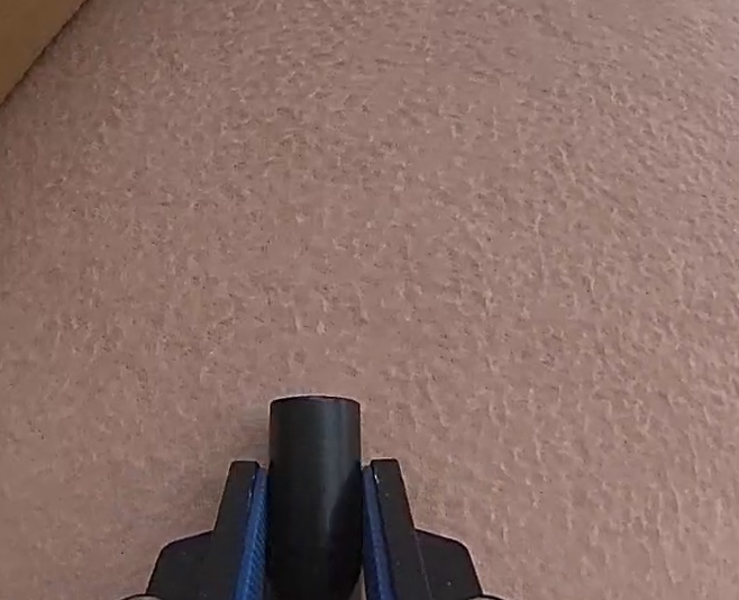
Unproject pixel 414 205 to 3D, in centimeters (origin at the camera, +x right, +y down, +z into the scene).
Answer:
(1.0, -2.0, 14.5)

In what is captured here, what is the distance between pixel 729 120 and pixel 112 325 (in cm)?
16.2

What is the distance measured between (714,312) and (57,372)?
0.14 metres

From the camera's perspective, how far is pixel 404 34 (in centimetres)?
15.9

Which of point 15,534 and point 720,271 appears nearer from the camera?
point 15,534

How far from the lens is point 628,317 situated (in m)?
0.14

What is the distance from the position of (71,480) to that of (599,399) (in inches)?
4.21

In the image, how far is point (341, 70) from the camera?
15.3 centimetres

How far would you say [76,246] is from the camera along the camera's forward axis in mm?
132

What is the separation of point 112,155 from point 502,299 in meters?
0.09

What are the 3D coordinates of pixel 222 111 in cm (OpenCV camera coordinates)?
(-3.2, -4.1, 14.5)

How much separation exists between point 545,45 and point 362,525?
124 mm

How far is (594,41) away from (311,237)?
0.311 feet

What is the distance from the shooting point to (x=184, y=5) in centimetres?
15.4

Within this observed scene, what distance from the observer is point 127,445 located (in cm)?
12.2

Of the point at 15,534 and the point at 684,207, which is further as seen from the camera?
the point at 684,207

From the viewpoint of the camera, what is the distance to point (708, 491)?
132 mm

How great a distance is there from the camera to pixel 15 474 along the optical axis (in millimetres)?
117

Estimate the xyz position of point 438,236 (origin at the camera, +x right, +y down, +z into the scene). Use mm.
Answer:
(15, -13, 144)

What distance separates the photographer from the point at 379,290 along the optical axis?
13.9 cm
